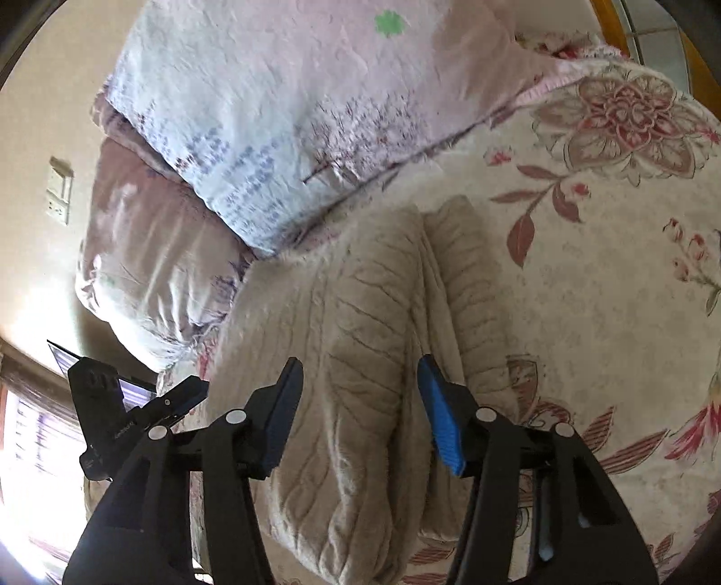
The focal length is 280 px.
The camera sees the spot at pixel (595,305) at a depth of 10.7 cm.
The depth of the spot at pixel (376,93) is 18.9 cm.
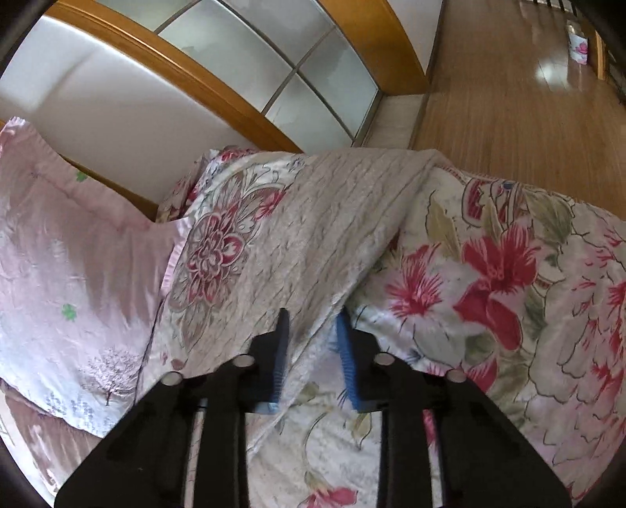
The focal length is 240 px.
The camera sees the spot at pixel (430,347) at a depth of 9.9 cm.
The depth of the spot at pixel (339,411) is 11.2 cm.
